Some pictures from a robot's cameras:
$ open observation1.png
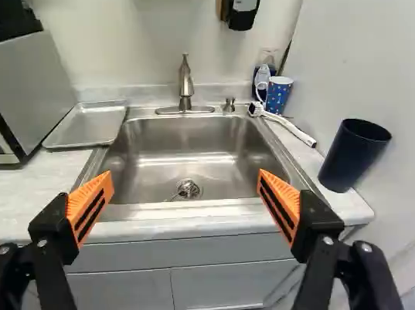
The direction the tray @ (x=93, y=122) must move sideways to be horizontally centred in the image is right.
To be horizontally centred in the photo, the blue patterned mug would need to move left.
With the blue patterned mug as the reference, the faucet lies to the left in the picture.
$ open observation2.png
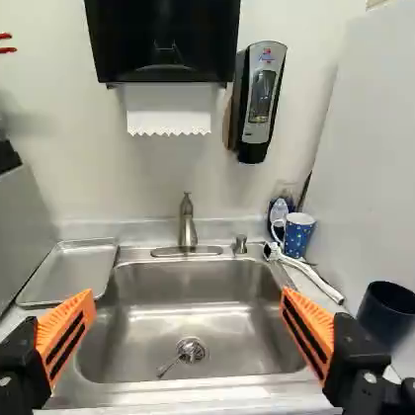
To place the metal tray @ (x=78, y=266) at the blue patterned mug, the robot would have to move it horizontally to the right in the image.
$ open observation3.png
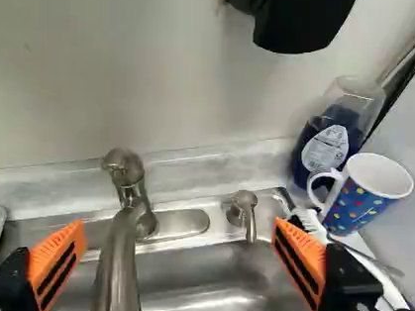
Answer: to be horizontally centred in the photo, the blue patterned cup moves left.
